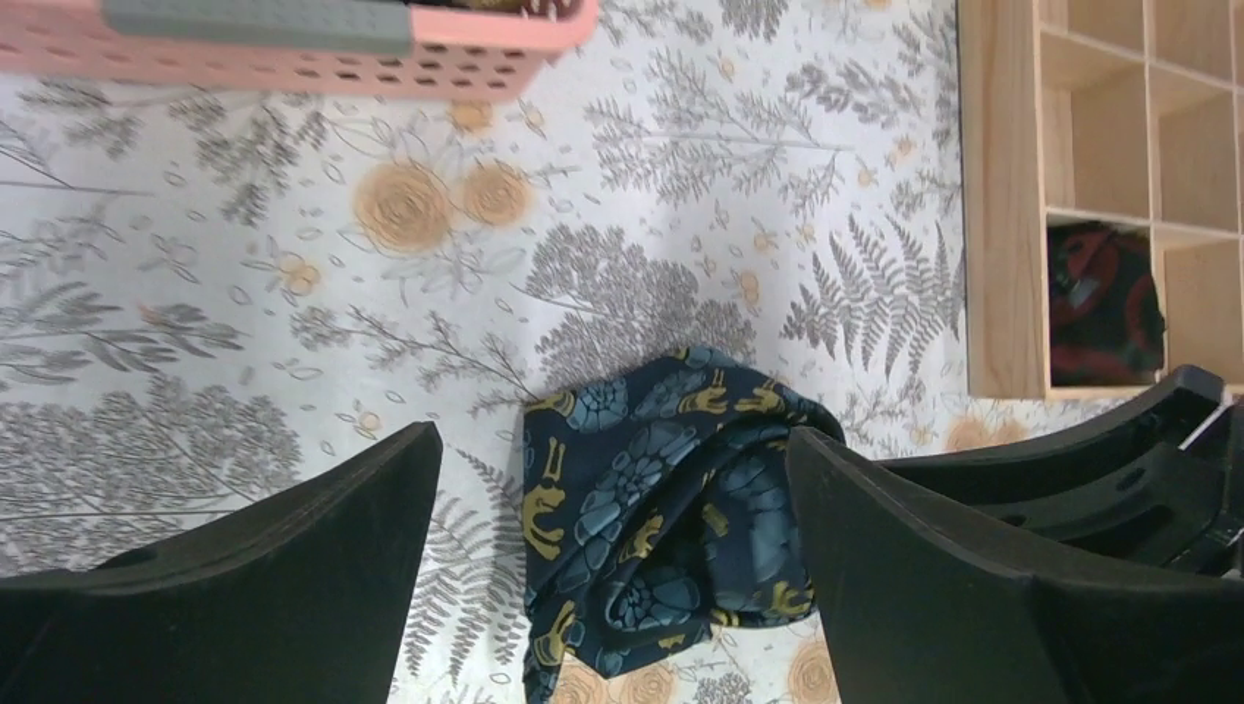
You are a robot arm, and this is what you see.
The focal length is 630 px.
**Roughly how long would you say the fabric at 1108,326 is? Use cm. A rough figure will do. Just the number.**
10

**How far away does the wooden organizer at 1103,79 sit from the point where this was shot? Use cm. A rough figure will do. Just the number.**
43

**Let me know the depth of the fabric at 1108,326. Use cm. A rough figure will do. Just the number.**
37

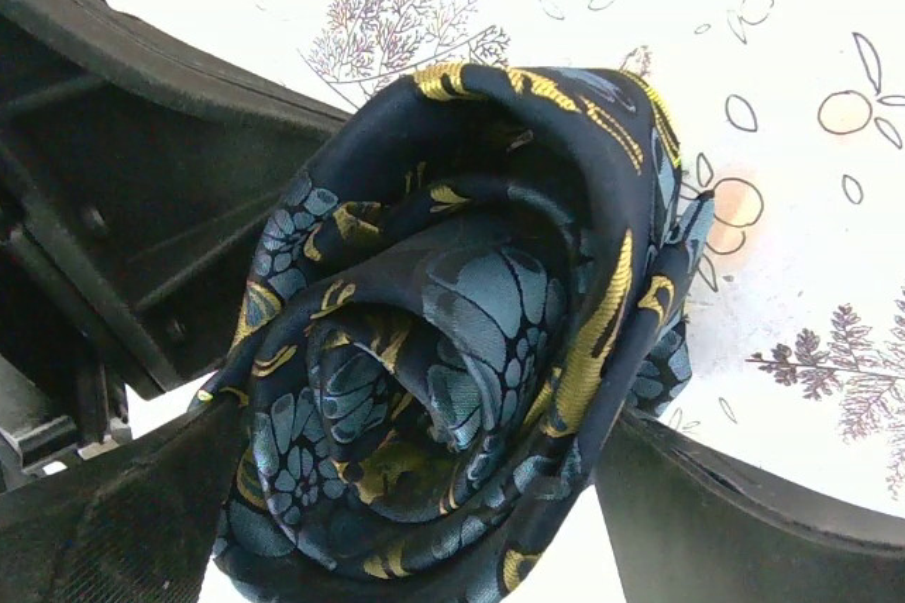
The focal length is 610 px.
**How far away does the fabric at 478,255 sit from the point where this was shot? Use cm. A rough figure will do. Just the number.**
10

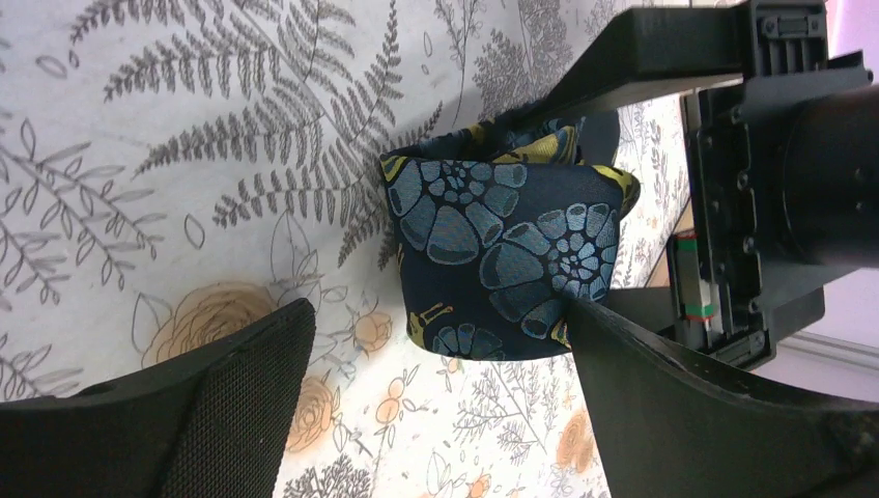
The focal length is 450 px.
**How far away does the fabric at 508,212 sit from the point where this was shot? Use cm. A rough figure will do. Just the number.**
14

